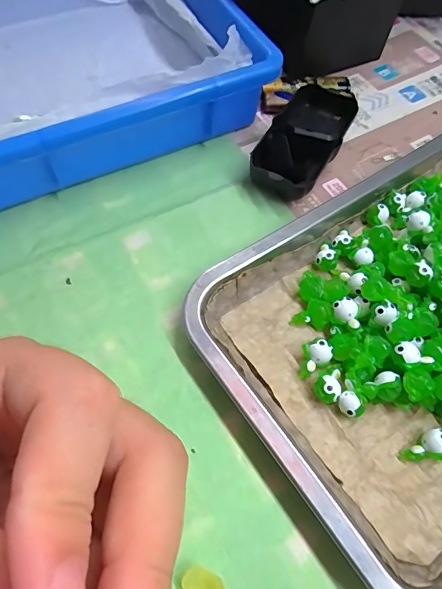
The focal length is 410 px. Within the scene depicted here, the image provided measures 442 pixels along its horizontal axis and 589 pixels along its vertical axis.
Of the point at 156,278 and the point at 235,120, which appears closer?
the point at 156,278

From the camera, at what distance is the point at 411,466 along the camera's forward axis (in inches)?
8.68

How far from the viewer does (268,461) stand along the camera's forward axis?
0.726 ft

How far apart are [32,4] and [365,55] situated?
32.0cm

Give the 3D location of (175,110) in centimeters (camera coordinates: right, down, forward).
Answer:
(-3.1, -12.4, 27.7)

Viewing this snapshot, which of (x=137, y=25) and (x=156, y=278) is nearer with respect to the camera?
(x=156, y=278)

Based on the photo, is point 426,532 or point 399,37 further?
point 399,37

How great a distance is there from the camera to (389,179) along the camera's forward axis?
0.977ft

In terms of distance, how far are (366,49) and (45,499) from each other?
0.436m

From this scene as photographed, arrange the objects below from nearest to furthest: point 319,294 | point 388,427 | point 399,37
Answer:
point 388,427
point 319,294
point 399,37

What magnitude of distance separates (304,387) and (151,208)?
0.164 meters

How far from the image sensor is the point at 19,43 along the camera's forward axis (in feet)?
1.365

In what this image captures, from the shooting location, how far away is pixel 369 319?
244 millimetres

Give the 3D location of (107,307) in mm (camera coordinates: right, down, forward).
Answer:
(-72, 8, 261)

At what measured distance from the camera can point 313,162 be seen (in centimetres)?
30.0

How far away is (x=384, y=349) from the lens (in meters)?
0.227

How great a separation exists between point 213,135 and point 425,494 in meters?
0.285

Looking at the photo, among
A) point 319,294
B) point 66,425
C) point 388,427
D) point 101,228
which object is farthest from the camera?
point 101,228

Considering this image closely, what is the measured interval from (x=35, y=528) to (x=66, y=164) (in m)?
0.254

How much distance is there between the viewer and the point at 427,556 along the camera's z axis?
201 millimetres

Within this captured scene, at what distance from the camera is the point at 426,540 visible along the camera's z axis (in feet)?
0.675

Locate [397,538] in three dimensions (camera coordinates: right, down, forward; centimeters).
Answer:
(8.8, 12.2, 20.6)
